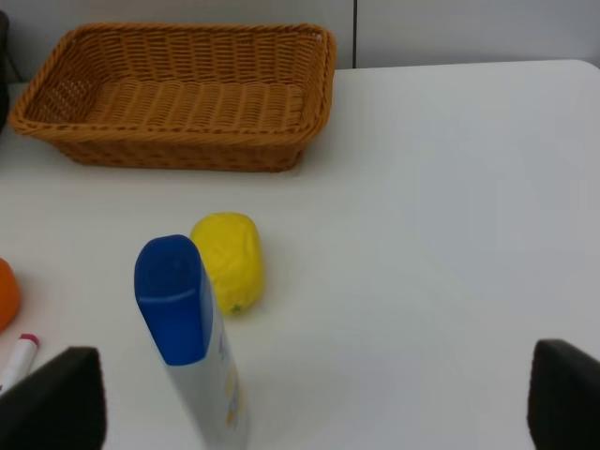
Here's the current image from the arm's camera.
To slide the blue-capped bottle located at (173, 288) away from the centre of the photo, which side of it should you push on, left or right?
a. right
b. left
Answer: a
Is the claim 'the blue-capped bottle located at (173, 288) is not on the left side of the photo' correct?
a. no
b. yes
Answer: a
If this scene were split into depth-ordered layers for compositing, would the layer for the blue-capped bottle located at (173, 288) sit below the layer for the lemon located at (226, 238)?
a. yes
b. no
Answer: b
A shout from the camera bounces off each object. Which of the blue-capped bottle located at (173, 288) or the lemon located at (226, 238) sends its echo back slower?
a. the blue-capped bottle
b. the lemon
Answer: b
